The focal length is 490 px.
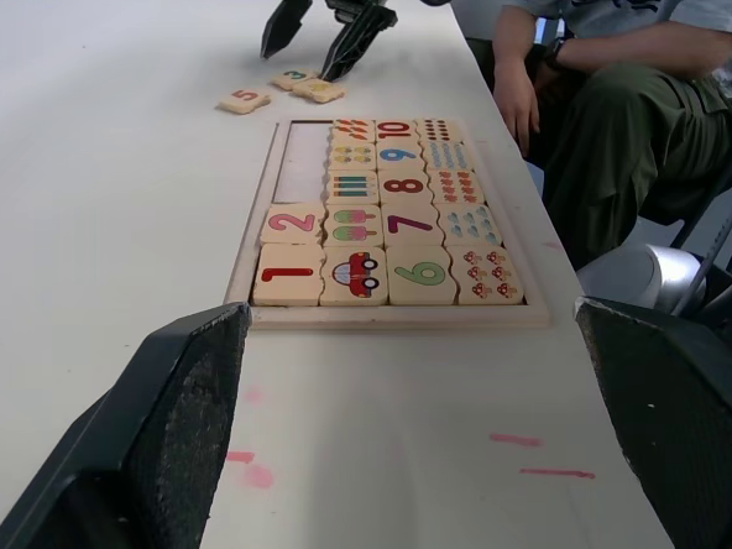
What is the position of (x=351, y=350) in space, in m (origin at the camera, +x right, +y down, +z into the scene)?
(-0.005, 0.029, 0.188)

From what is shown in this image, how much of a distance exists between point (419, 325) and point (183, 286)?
0.103 meters

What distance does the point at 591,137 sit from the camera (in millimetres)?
809

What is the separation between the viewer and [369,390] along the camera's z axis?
0.571 feet

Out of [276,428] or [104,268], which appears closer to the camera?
[276,428]

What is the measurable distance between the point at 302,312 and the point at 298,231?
0.175ft

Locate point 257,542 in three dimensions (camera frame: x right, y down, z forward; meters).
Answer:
(-0.030, 0.074, 0.135)

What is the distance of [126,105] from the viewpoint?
1.193 ft

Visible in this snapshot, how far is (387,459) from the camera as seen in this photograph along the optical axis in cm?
15.4

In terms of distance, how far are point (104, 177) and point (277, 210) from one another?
0.372 feet

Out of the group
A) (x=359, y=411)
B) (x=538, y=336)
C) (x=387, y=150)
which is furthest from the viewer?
(x=387, y=150)

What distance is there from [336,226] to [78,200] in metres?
0.144

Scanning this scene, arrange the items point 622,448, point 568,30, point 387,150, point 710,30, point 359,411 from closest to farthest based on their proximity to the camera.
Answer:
point 622,448
point 359,411
point 387,150
point 710,30
point 568,30

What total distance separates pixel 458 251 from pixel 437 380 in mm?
74

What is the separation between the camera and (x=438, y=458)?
0.155m

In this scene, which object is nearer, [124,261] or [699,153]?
[124,261]

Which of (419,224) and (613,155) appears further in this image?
(613,155)

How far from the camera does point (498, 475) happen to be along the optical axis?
0.151m

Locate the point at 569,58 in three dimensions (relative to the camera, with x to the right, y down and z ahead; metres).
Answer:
(0.375, -0.398, 0.881)

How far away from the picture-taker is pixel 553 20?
958 mm

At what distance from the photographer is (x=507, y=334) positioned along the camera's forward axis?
19.6 centimetres

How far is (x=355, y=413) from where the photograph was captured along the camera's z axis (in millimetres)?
166

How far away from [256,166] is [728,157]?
1013 millimetres
